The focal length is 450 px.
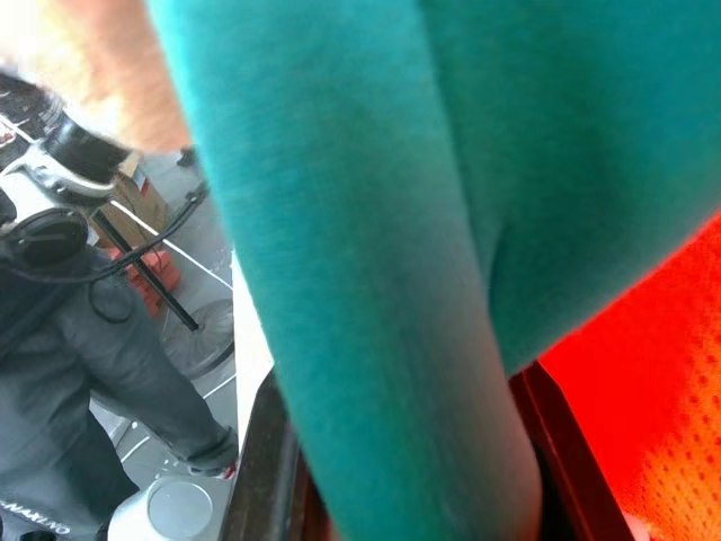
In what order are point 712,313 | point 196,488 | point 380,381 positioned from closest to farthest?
point 380,381
point 712,313
point 196,488

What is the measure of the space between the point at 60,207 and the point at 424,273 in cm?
30.3

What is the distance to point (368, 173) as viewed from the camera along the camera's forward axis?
0.051 meters

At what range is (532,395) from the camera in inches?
2.57

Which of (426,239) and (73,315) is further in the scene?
(73,315)

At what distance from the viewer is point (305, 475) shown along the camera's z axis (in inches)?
2.23

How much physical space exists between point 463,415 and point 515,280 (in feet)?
0.066

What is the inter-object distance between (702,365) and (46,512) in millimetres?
859

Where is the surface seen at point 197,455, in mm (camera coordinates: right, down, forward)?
(-343, 406, 967)

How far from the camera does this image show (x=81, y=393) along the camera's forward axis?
701mm

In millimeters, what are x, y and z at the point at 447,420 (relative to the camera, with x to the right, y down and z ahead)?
(11, 18, 53)

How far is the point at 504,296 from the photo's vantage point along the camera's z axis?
0.204 feet

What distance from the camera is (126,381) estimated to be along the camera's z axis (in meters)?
0.766

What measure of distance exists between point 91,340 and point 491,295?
0.778 m

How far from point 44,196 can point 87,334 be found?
0.496 m

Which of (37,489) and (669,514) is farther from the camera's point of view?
(37,489)

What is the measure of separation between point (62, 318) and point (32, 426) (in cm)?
15.6

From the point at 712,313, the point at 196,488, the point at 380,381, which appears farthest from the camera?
the point at 196,488

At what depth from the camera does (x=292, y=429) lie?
6.0 centimetres

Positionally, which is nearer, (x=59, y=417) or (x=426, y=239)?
(x=426, y=239)

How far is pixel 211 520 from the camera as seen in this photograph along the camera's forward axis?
36.4cm

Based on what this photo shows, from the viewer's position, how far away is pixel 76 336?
2.228 ft

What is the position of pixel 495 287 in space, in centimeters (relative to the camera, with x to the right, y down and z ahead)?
(1.9, 0.2, 6.1)
